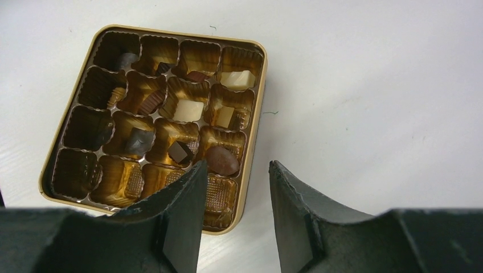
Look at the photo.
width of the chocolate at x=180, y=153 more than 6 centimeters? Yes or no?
no
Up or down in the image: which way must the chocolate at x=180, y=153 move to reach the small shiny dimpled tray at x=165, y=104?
up
